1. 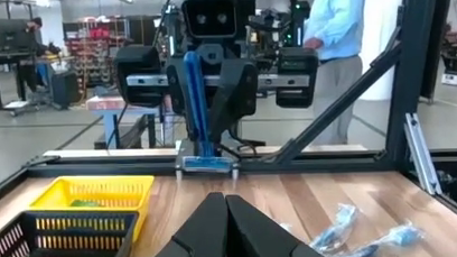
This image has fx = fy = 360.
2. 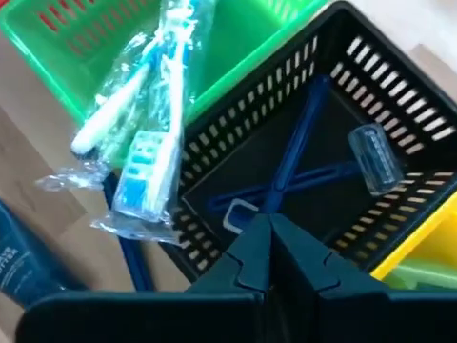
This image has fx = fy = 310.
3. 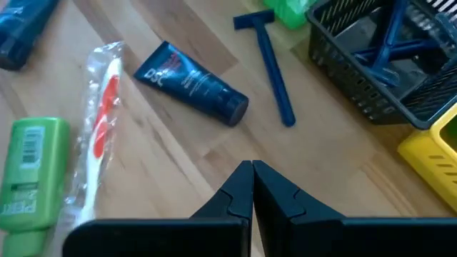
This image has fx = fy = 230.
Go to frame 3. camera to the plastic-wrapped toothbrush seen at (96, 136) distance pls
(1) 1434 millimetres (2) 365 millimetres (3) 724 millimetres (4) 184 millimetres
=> (4)
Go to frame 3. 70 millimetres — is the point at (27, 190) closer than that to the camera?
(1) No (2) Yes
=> (1)
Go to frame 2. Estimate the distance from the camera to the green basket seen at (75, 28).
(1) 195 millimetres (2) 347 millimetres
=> (1)
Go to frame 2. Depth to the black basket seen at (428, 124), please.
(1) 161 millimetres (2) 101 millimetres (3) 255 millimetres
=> (1)
